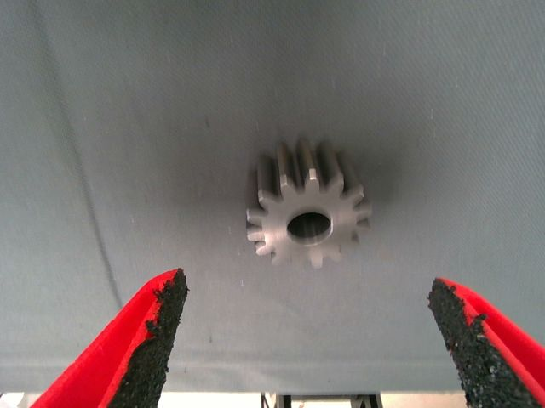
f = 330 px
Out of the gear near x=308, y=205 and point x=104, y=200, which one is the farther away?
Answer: point x=104, y=200
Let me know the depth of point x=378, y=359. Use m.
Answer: 0.228 m
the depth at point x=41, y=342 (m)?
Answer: 0.189 m
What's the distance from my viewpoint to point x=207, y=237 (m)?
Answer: 0.142 m
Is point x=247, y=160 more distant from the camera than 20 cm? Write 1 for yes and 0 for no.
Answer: 0
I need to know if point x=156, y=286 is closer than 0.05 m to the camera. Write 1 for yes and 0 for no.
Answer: 0
